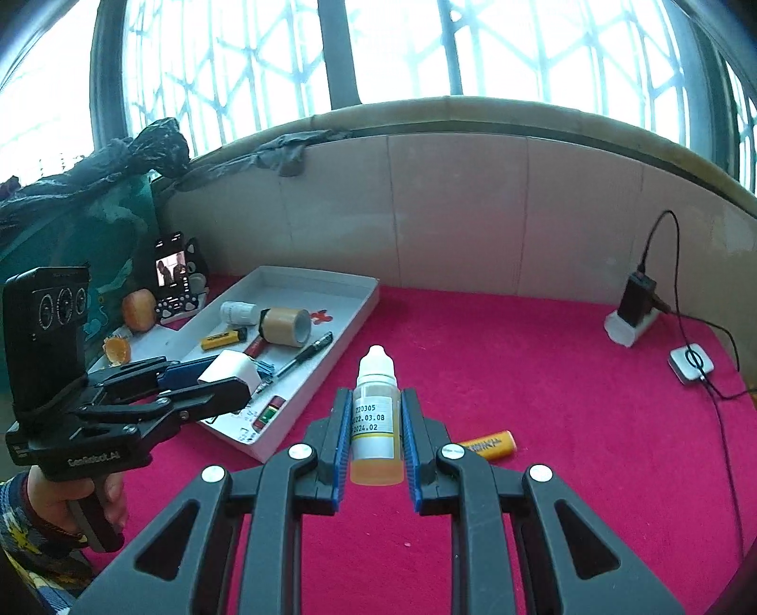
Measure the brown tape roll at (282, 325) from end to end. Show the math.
Real size ~ 6.9 cm
Edge pixels: (260, 322), (310, 330)
Apparent size = sqrt((310 - 260)**2 + (330 - 322)**2) = 51 px
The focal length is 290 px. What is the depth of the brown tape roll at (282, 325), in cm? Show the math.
Depth = focal length * real size / apparent size = 290 * 6.9 / 51 = 39.2 cm
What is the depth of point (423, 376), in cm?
32.5
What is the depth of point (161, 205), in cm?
53.2
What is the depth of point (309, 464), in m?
0.077
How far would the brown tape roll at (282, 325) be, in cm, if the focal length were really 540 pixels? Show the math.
Depth = focal length * real size / apparent size = 540 * 6.9 / 51 = 73.1 cm
